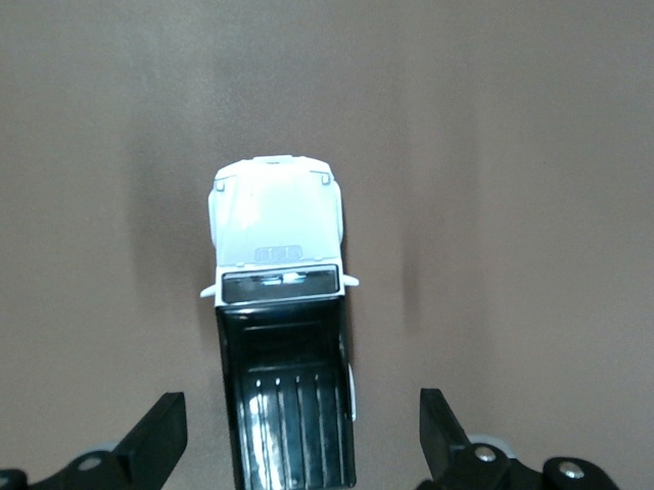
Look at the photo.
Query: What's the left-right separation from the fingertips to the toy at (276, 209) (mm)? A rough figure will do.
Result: left: 10 mm
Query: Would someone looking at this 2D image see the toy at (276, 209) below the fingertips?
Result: no
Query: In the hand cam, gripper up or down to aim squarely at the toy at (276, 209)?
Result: up
